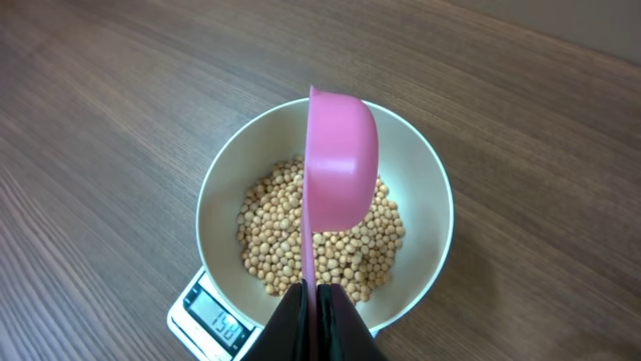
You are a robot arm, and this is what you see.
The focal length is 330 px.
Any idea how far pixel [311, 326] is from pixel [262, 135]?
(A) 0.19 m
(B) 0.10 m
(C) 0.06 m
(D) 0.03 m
A
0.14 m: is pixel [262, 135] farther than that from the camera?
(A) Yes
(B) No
A
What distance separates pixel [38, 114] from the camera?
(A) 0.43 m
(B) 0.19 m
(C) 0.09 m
A
